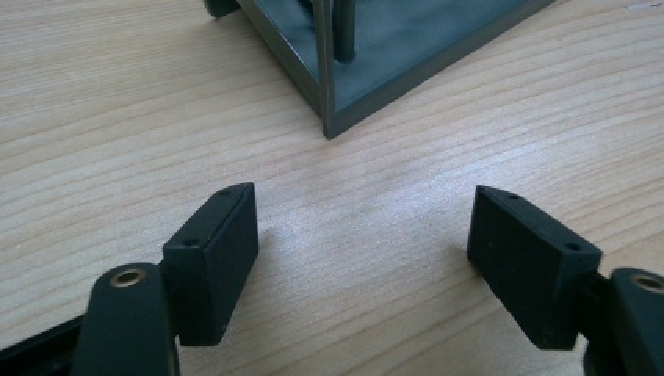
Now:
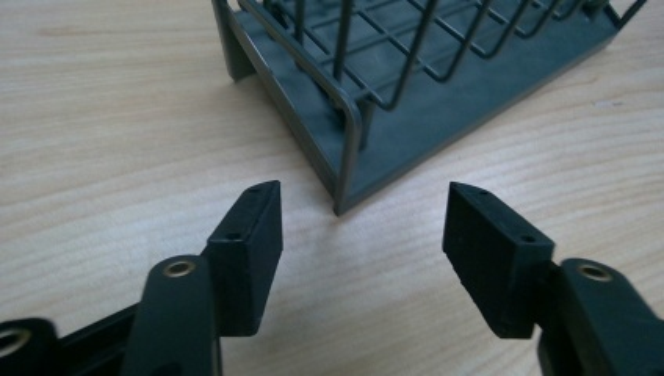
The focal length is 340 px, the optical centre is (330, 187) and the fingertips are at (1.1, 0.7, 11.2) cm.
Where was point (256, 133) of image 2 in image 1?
[238, 66]
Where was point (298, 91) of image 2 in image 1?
[274, 1]
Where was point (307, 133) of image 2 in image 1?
[287, 46]
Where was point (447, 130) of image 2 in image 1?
[449, 38]
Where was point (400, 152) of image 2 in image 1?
[395, 64]
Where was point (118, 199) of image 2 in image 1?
[90, 138]
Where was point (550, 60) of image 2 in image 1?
out of view
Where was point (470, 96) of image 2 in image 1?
[475, 2]
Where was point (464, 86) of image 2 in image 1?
out of view
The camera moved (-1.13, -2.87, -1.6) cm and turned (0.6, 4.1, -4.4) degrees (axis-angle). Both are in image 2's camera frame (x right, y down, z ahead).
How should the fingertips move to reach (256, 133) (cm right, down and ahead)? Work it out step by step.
Match in image 1: (238, 66)
Lens distortion: small
Without the rotation = (238, 66) rotated by (-0.6, -4.1, 4.4) degrees = (221, 60)
Disparity in y = 60 - 133 = -73 px
Pixels from centre = 60 - 187 = -127 px
Depth = (focal length * move down - pixels from centre * move ahead) / disparity = (340 * (-2.87) - (-127) * (-1.6)) / (-73) = (-975.8 - 203.2) / (-73) = -1179 / (-73) = 16.2 cm
Right of the camera = (x - centre x) * depth / focal length = (256 - 330) * 16.2 / 340 = -3.5 cm
Down from the camera = (y - centre y) * depth / focal length = (133 - 187) * 16.2 / 340 = -2.6 cm
Offset = (right, down, depth) - fingertips = (-3.5, -2.6, 16.2) - (1.1, 0.7, 11.2) = (-4.6, -3.3, 5.0) cm
Would closing now pinch that exact spot? no
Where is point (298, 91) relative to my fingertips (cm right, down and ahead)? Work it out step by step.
Match in image 1: (274, 1)
Lens distortion: small
Without the rotation = (274, 1) rotated by (-0.6, -4.1, 4.4) degrees = (264, -1)
Disparity in y = -1 - 91 = -92 px
Pixels from centre = -1 - 187 = -188 px
Depth = (focal length * move down - pixels from centre * move ahead) / disparity = (340 * (-2.87) - (-188) * (-1.6)) / (-92) = (-975.8 - 300.8) / (-92) = -1276.6 / (-92) = 13.9 cm
Right of the camera = (x - centre x) * depth / focal length = (298 - 330) * 13.9 / 340 = -1.3 cm
Down from the camera = (y - centre y) * depth / focal length = (91 - 187) * 13.9 / 340 = -3.9 cm
Offset = (right, down, depth) - fingertips = (-1.3, -3.9, 13.9) - (1.1, 0.7, 11.2) = (-2.4, -4.6, 2.7) cm
Would closing now pinch that exact spot? no
